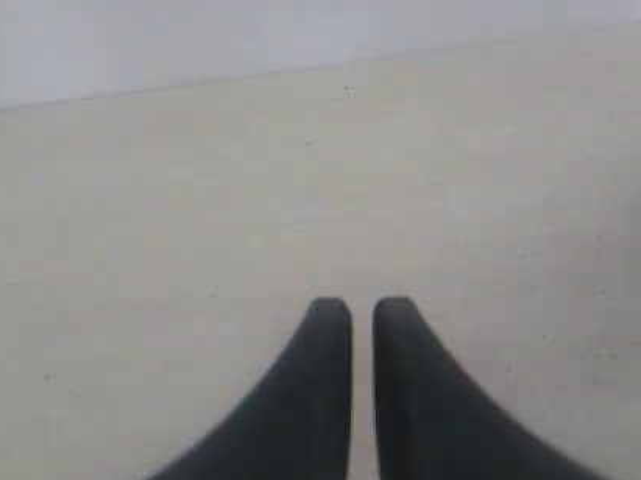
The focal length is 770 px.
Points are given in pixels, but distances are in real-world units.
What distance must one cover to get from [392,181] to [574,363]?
0.19 meters

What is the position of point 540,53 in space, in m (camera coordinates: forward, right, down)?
(0.654, 0.193, -0.163)

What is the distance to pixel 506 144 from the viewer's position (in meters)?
0.53

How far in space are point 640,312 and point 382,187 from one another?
18.3 cm

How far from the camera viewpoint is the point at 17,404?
38.3cm

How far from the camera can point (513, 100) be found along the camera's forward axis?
58.7cm

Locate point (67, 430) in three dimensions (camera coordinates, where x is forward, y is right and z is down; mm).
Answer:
(365, -113, 85)

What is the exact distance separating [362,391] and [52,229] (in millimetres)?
447

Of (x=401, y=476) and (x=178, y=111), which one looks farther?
(x=178, y=111)

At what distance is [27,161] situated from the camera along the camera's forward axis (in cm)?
58.5

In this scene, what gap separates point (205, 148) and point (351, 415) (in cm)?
49.0

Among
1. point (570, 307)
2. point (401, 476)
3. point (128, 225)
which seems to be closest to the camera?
point (401, 476)

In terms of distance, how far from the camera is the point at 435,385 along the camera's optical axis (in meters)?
0.09

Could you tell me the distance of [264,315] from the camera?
413 mm

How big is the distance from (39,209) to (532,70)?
1.305 feet

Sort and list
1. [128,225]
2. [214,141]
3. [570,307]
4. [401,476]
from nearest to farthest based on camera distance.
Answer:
[401,476] → [570,307] → [128,225] → [214,141]

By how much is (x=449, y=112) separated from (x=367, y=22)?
0.13 meters

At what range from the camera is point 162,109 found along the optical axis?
635 mm

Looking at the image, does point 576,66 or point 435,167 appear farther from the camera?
point 576,66

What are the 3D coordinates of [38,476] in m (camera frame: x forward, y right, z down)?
(0.347, -0.119, 0.099)

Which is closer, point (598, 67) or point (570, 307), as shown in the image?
point (570, 307)

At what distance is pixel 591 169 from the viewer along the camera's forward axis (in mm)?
496

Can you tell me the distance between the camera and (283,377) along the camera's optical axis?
0.297 ft
